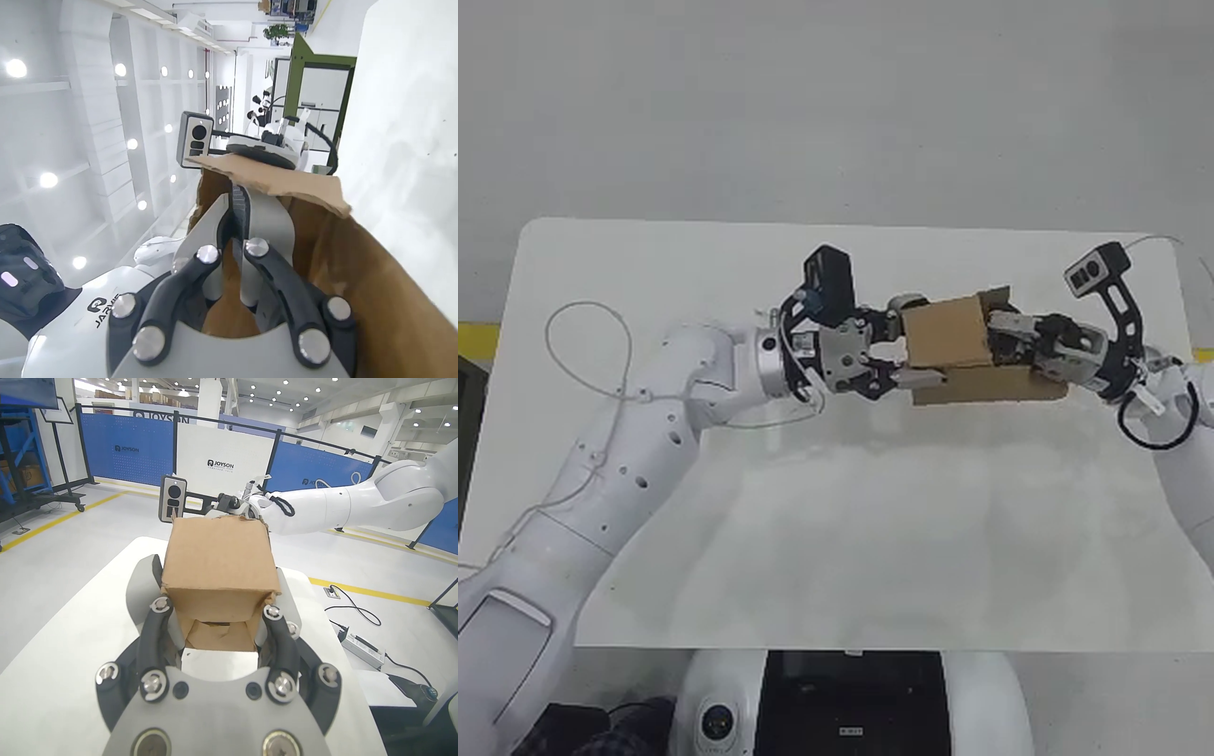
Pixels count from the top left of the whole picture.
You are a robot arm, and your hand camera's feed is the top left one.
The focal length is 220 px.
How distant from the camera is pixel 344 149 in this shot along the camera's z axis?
54.4 cm

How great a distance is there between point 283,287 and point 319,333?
0.67 inches

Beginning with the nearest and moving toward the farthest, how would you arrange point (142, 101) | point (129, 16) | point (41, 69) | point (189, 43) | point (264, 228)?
point (264, 228)
point (41, 69)
point (129, 16)
point (142, 101)
point (189, 43)

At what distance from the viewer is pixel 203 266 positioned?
0.273 feet

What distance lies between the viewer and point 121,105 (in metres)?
3.938

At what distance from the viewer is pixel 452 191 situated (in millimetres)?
207

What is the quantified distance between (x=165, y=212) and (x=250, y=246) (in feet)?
16.892

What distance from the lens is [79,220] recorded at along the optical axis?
3.763 metres

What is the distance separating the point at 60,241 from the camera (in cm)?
354.8

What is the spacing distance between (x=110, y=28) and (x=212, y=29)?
2.004m

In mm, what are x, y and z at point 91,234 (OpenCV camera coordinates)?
(-2358, 756, 3919)

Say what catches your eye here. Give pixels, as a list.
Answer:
- carton (367, 281)

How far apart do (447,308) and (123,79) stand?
4.535 metres

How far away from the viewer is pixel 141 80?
3835 millimetres

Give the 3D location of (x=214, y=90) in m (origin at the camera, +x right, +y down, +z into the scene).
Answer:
(-0.317, -2.383, 5.215)

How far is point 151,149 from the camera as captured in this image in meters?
4.371

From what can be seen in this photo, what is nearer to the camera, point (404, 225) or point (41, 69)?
point (404, 225)

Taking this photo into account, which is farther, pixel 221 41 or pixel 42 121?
pixel 221 41
